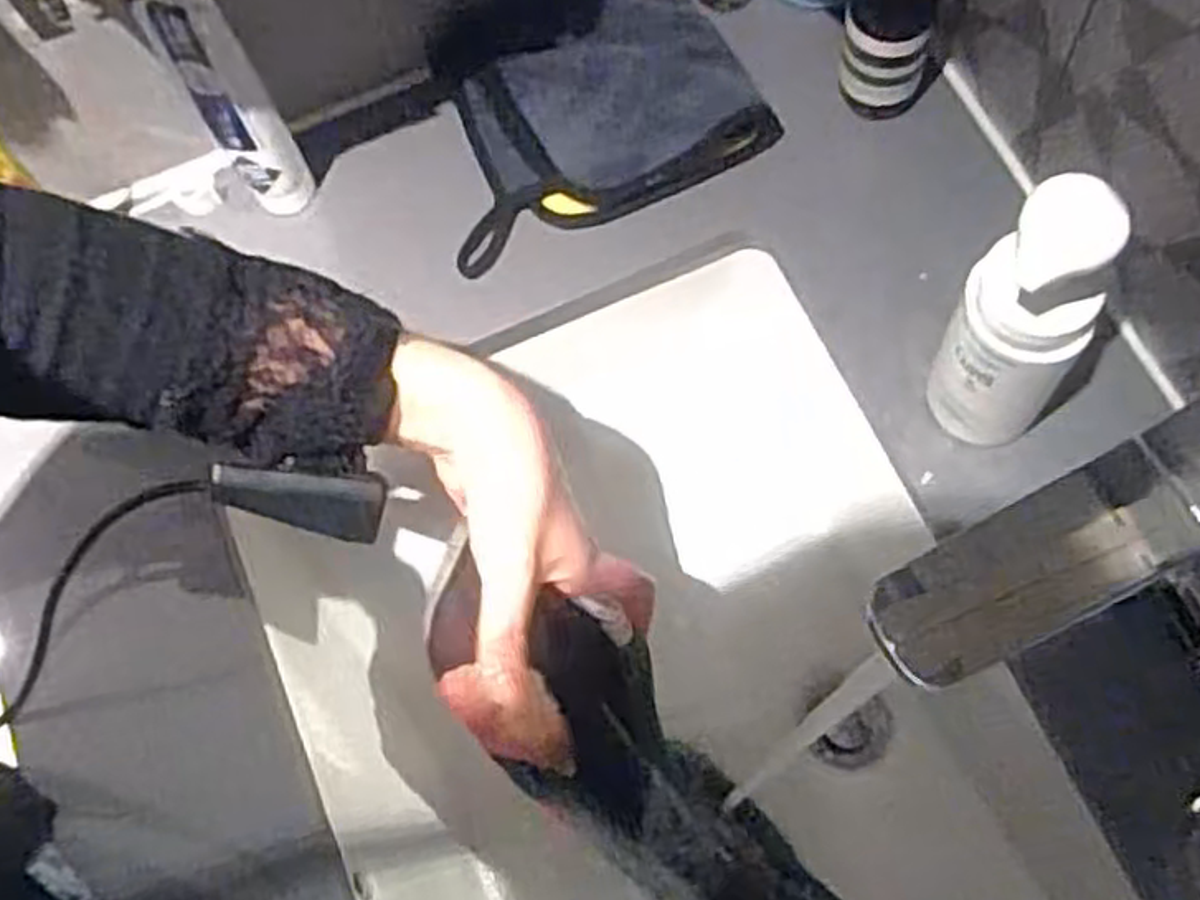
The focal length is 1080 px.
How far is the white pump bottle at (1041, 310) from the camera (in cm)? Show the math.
Edge pixels: (1086, 173), (973, 446)
True size ≈ 12.9 cm
Size in the image = √((1086 − 973)² + (446 − 173)²) = 295 px
Depth = focal length × true size / size in the image = 1080 × 12.9 / 295 = 47.2 cm
